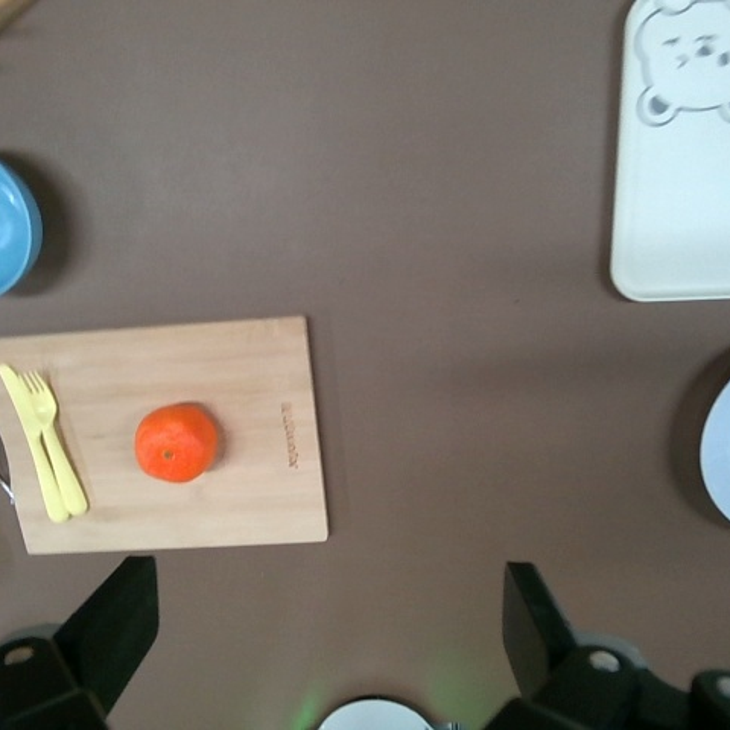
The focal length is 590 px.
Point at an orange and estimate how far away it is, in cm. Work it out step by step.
Position in the image: (175, 440)
Opposite edges: (136, 442), (218, 442)
Apparent size = 218 - 136 = 82 px
Real size ≈ 7.3 cm
Distance from the camera = focal length * real size / apparent size = 590 * 7.3 / 82 = 52.5 cm
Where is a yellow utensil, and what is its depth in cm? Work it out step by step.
Position in the image: (57, 510)
Opposite edges: (8, 365), (62, 521)
Apparent size = sqrt((62 - 8)^2 + (521 - 365)^2) = 165 px
Real size ≈ 16.9 cm
Distance from the camera = focal length * real size / apparent size = 590 * 16.9 / 165 = 60.4 cm
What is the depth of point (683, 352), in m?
0.569
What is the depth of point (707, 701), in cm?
9.3
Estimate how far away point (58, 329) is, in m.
0.581
